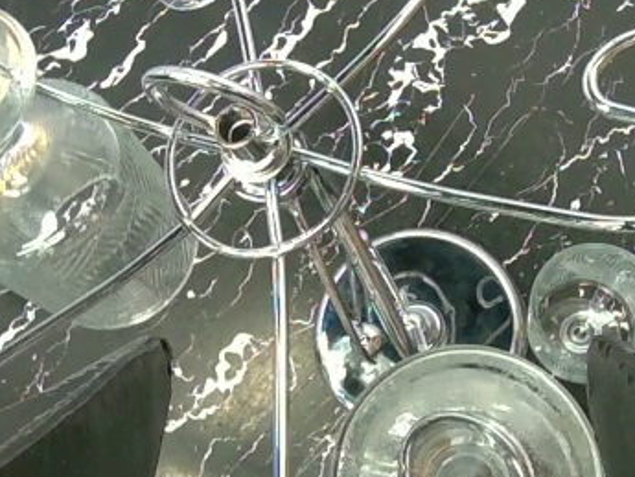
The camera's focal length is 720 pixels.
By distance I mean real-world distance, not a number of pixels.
The distance separating the spot at pixel 221,201 and the spot at pixel 573,140 is roughly 27 centimeters.
The Euclidean distance from the spot at pixel 326,374 to the spot at pixel 615,185 measures 24 centimeters.
A string stretched from the spot at pixel 265,266 to the spot at pixel 188,39 would measure 21 centimeters.
